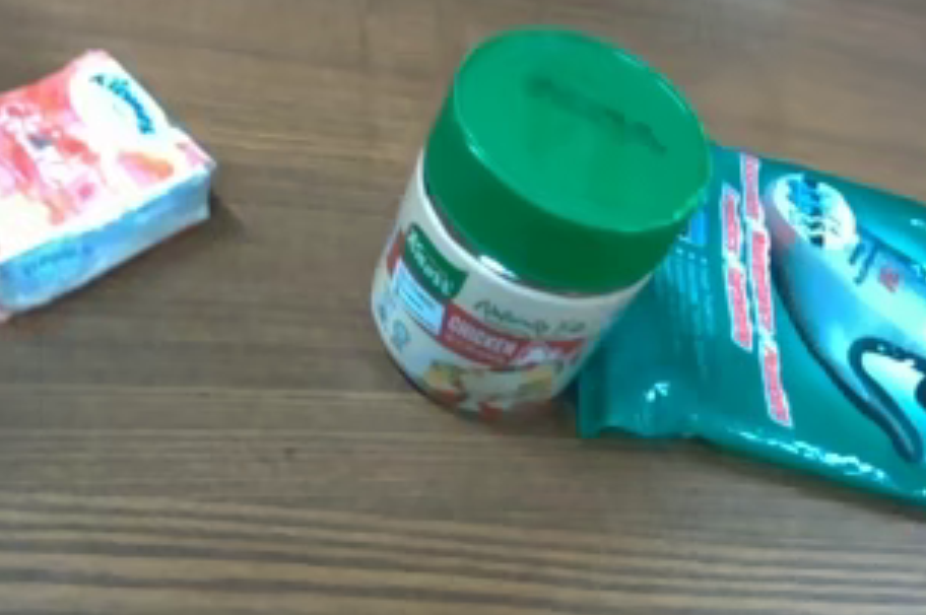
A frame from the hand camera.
Width-wise, the ribbed green cap located at (x=565, y=147) comes in at 62 mm.
